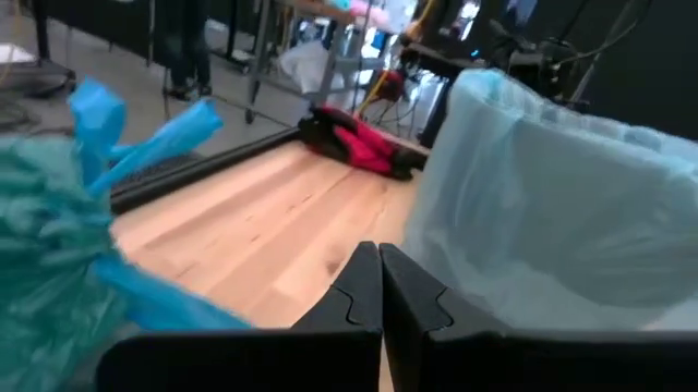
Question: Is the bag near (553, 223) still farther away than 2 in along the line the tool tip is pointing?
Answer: yes

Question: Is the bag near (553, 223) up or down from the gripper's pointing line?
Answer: You'd move down.

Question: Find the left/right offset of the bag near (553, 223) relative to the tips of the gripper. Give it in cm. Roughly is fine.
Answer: About 12 cm right, I think.

